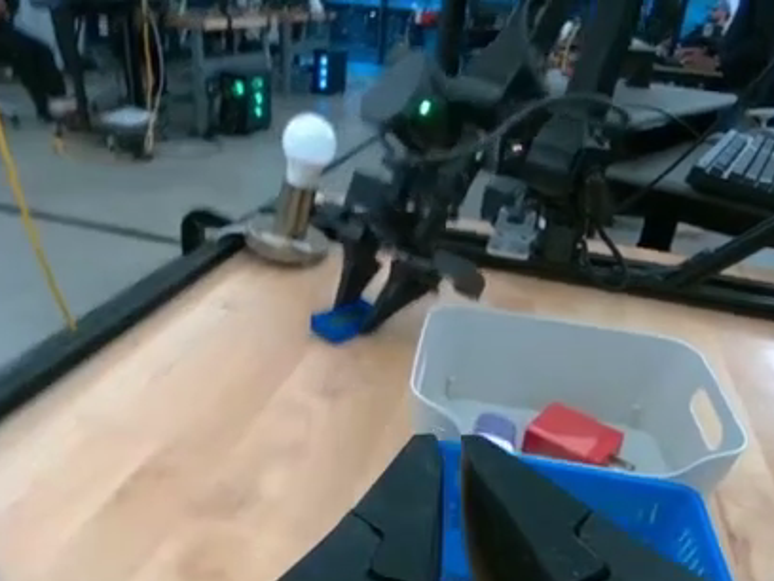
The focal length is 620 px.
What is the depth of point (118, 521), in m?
0.359
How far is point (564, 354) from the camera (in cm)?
46.3
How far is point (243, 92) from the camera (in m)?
4.695
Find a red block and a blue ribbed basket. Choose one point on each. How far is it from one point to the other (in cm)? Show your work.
Red block: at (568, 435), depth ≈ 41.9 cm
Blue ribbed basket: at (657, 509), depth ≈ 34.3 cm
Difference across the image ≈ 4.2 cm
Depth difference = 41.9 − 34.3 = 7.6 cm
Total distance = √(difference across the image² + depth difference²) = √(4.2² + 7.6²) = 8.7 cm
